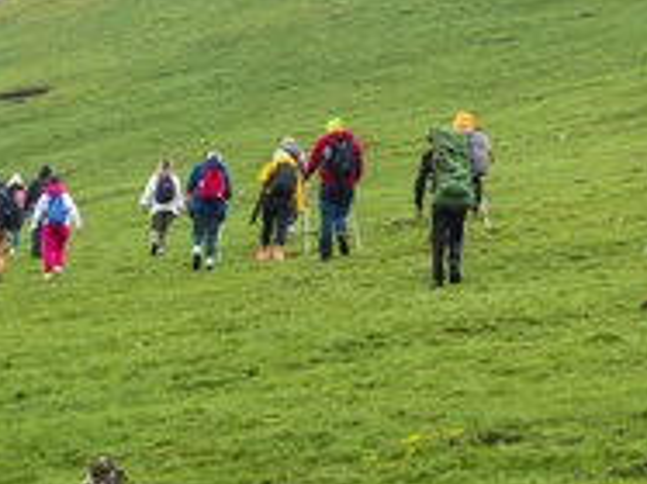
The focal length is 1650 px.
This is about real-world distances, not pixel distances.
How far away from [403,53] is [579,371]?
5268 centimetres

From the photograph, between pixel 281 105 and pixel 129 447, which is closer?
pixel 129 447

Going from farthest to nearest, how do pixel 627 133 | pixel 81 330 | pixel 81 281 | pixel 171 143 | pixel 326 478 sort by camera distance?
pixel 171 143 → pixel 627 133 → pixel 81 281 → pixel 81 330 → pixel 326 478

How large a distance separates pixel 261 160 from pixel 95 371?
104 ft

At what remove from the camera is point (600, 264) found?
1155 inches

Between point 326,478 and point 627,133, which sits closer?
point 326,478

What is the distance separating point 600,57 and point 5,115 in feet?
96.1

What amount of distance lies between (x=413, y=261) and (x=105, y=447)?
450 inches

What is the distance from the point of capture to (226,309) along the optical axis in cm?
2903

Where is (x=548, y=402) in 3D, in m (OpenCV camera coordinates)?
(2.67, 1.93, 20.41)

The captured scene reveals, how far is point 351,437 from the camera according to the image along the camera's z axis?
20318 millimetres

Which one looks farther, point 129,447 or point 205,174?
point 205,174

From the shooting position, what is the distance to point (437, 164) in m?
26.5

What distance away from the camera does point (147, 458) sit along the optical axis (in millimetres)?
20814

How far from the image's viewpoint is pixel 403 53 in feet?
241

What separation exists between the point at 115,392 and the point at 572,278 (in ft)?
27.0

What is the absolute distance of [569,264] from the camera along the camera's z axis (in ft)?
97.0

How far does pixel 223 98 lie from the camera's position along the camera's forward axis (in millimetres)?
72304

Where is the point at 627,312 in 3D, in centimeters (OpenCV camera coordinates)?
(438, 102, 2484)

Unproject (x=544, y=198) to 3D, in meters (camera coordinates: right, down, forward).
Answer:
(4.93, -0.98, 38.11)

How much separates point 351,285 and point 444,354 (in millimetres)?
6204

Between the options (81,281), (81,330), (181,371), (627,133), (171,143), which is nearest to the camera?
(181,371)

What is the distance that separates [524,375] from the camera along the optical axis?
21886 millimetres
